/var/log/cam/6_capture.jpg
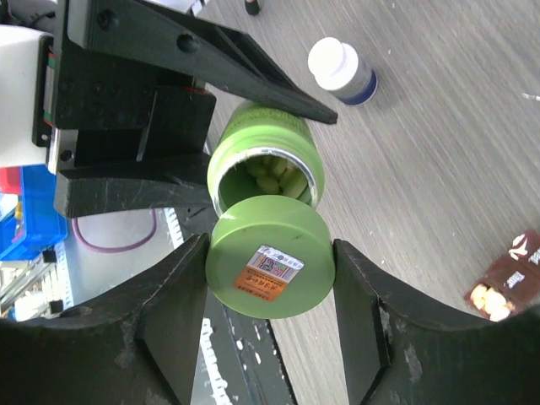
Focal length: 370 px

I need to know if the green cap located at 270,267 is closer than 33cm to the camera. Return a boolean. True
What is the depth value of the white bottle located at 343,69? Around 36.9cm
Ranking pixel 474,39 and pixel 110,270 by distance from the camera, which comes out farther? Pixel 110,270
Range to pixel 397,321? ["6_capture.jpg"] Around 7.0cm
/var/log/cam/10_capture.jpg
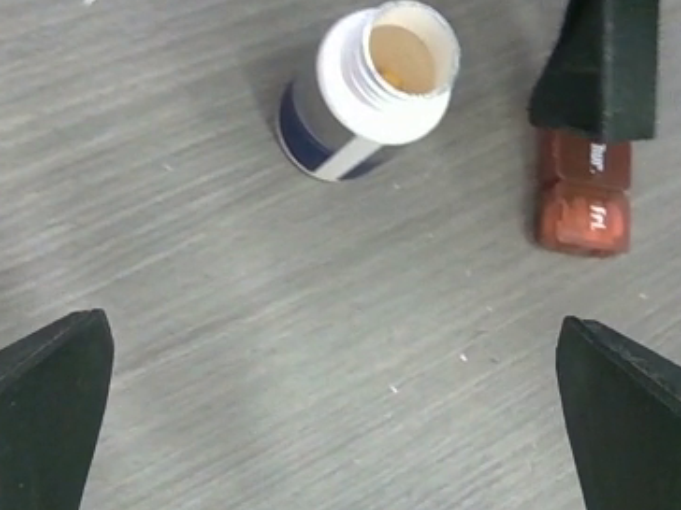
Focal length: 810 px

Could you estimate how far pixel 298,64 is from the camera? Around 34.3cm
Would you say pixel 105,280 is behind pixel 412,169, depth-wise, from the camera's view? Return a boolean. False
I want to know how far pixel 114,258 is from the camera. Around 30.7cm
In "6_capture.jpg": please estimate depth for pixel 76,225 Around 77.5cm
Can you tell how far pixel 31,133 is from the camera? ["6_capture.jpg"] Around 16.5cm
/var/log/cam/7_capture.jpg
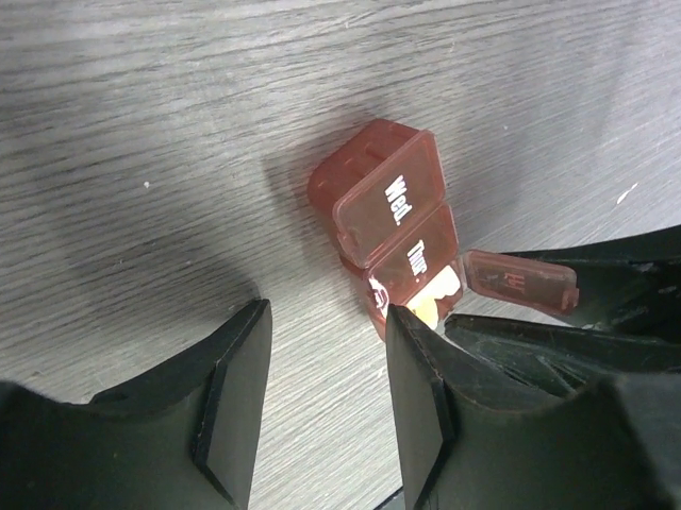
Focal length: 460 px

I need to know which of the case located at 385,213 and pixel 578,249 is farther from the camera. Pixel 578,249
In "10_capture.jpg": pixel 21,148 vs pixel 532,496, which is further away Pixel 532,496
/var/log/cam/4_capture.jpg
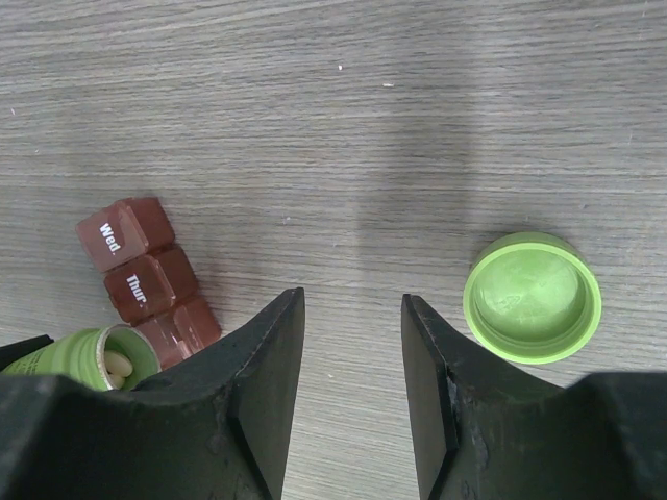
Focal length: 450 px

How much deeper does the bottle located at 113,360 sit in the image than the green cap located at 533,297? Around 3.3cm
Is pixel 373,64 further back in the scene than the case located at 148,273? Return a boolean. False
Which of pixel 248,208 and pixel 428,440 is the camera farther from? Pixel 248,208
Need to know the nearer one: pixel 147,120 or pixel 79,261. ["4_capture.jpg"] Pixel 147,120
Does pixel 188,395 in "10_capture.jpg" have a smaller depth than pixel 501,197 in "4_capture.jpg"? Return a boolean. False
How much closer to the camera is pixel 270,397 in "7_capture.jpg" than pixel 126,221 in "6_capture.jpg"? 50.9cm
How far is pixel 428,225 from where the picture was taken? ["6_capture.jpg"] Around 37.6cm
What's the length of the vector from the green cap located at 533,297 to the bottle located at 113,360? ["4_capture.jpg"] Around 18.6cm
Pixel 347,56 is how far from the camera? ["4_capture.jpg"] Around 18.2cm
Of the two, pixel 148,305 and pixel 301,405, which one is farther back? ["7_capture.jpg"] Pixel 301,405
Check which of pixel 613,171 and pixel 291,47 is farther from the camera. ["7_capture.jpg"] Pixel 613,171
